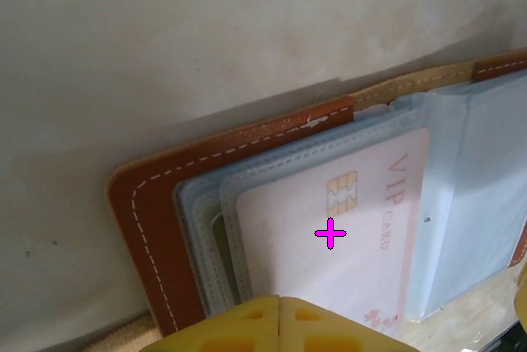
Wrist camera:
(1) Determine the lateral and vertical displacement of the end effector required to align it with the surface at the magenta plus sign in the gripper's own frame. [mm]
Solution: 13 right / 19 up
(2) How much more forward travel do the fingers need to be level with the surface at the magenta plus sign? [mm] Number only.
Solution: 8
